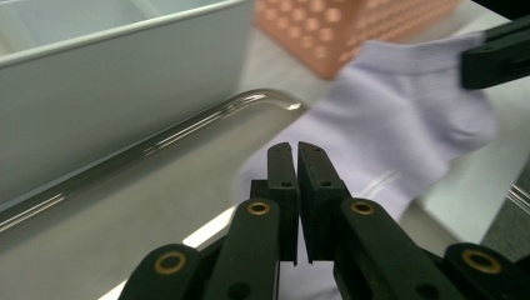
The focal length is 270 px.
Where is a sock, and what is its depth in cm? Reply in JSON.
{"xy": [398, 121], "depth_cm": 15.8}
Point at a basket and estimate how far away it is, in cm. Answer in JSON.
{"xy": [323, 28], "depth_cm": 20.4}
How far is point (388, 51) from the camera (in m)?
0.15
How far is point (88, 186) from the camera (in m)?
0.15
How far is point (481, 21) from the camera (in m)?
0.35
